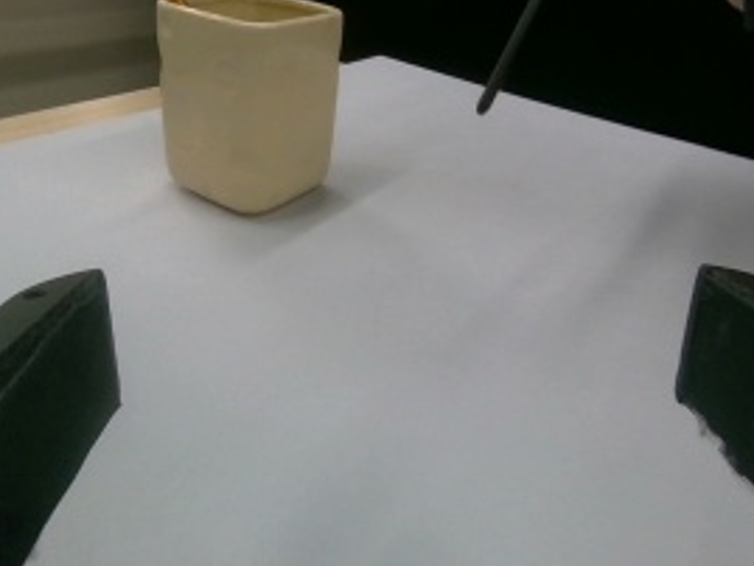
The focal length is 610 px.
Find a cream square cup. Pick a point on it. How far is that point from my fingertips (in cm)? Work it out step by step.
Where the fingertips would meet: at (392, 287), depth ≈ 11.2 cm
Cream square cup: at (250, 40), depth ≈ 29.6 cm
Ahead = object depth - fingertip depth = 29.6 - 11.2 = 18.4 cm
Right of the fingertips ≈ -5.2 cm
Down from the fingertips ≈ -11.0 cm
Distance = sqrt(ahead^2 + right^2 + down^2) = sqrt(18.4^2 + (-5.2)^2 + (-11.0)^2) = 22.1 cm
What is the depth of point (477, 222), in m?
0.375
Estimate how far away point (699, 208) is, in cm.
42.3
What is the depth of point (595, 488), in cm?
21.2
